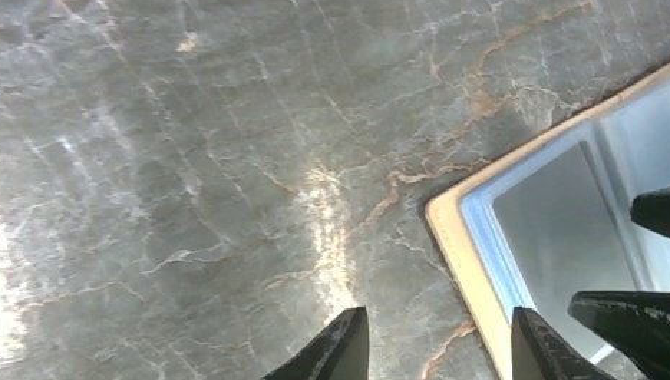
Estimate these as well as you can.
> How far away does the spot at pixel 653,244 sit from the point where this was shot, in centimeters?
25.7
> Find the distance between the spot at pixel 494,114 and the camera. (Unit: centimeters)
23.8
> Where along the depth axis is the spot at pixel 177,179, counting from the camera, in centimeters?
20.4
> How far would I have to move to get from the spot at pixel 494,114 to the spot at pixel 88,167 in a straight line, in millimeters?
140
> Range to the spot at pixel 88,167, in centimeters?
19.7
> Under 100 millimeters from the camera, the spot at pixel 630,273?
Nope
